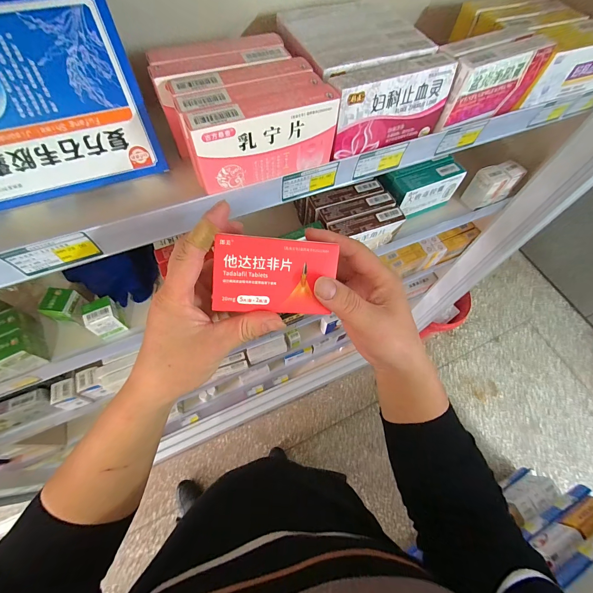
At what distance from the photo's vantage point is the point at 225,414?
128.6cm

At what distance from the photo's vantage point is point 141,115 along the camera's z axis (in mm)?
281

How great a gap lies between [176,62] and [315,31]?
15.7cm

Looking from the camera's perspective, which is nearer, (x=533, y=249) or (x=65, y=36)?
(x=65, y=36)

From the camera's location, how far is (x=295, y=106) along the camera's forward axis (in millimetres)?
256

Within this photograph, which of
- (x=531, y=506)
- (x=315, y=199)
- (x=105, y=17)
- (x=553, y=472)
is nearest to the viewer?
(x=105, y=17)

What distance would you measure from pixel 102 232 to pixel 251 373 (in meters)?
0.865

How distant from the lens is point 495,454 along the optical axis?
141.3 centimetres

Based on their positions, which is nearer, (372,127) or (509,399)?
(372,127)

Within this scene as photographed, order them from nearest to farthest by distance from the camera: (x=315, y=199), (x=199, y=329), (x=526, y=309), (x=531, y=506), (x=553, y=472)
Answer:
(x=199, y=329), (x=315, y=199), (x=531, y=506), (x=553, y=472), (x=526, y=309)

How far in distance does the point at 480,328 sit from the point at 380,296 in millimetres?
1726

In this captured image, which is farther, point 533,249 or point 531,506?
point 533,249

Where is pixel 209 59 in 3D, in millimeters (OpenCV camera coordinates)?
(-86, -235, 288)

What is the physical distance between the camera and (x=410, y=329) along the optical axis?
0.259m

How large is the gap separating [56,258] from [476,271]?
36.30 inches

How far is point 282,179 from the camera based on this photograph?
31.6cm

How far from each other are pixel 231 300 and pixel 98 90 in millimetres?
232

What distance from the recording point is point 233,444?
1306 millimetres

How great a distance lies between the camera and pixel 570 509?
1.000m

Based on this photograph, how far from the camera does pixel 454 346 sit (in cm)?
162.3

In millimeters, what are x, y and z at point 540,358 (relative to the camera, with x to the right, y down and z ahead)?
(1382, 354, 1651)

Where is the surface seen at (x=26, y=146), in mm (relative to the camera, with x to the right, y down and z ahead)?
(-243, -135, 262)

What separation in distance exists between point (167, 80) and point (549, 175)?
0.684 meters
